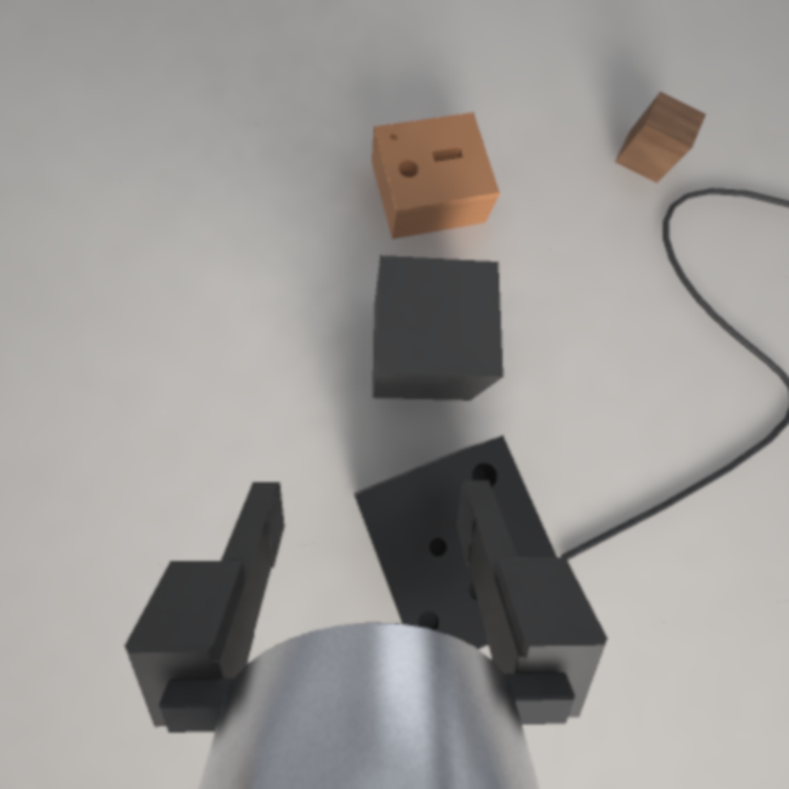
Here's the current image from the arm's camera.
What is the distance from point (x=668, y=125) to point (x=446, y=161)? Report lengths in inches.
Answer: 6.0
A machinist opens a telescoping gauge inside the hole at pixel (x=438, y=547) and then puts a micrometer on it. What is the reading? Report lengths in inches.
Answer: 0.3
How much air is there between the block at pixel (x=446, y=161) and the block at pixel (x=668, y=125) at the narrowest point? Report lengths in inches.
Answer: 4.3
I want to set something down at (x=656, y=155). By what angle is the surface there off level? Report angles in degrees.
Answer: 90
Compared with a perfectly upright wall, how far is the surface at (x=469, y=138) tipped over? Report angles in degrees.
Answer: 90
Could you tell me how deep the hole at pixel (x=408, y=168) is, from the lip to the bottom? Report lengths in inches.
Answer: 0.4
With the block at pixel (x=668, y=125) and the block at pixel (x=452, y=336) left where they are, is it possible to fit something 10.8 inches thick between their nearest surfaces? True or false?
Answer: false
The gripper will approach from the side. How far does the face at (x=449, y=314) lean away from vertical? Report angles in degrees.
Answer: 90
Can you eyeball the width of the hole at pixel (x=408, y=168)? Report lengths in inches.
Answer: 0.5
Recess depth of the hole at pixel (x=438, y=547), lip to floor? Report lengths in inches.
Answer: 0.5
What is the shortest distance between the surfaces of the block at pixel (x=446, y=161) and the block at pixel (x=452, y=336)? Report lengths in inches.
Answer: 1.9
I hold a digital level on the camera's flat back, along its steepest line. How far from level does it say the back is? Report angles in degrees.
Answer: 13
